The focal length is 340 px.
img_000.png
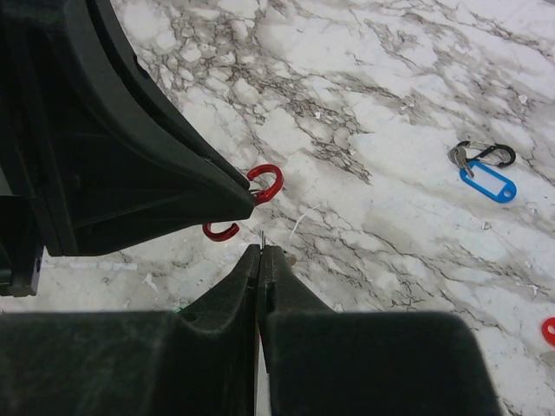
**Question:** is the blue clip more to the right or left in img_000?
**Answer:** right

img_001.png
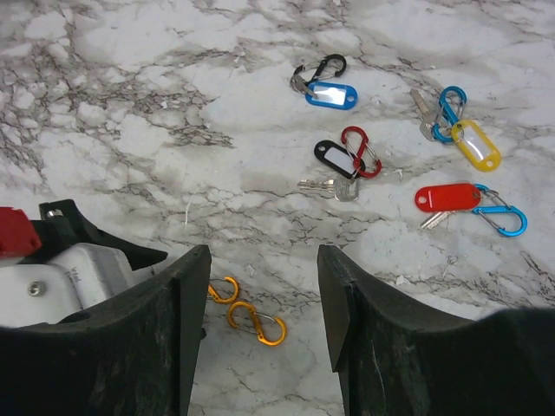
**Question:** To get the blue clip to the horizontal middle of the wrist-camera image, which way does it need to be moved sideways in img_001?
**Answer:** left

